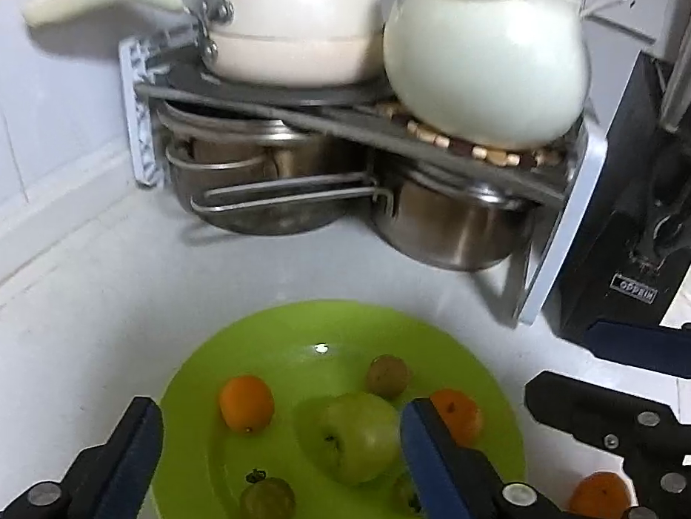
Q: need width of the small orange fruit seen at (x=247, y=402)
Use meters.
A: The small orange fruit seen at (x=247, y=402): about 0.031 meters.
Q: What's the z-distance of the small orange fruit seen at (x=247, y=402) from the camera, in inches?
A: The depth is 9.8 inches.
